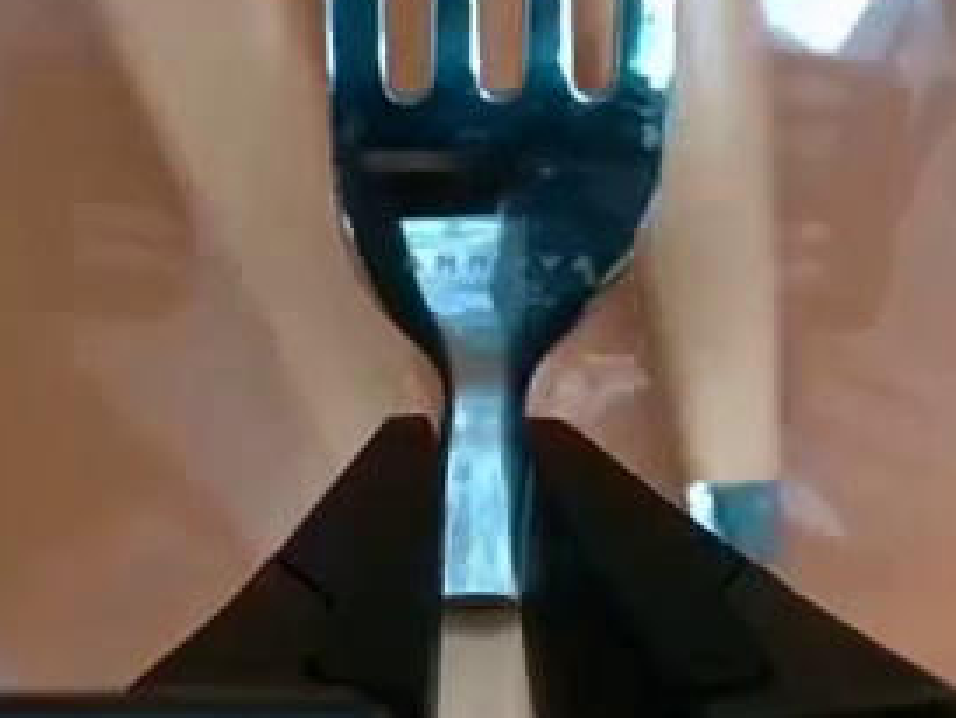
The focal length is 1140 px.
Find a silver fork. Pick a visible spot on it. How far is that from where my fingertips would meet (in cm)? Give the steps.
Where the fingertips would meet: at (479, 470), depth: about 10.9 cm
Silver fork: at (499, 183), depth: about 9.6 cm
Forward = object depth - fingertip depth = 9.6 - 10.9 = -1.3 cm
Right of the fingertips: about 0.0 cm
Down from the fingertips: about -2.6 cm
Straight-line distance = sqrt(forward^2 + right^2 + down^2) = sqrt((-1.3)^2 + 0.0^2 + (-2.6)^2) = 2.9 cm
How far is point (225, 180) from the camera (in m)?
0.118
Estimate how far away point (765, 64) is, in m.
0.112
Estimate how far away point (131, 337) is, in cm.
12.5
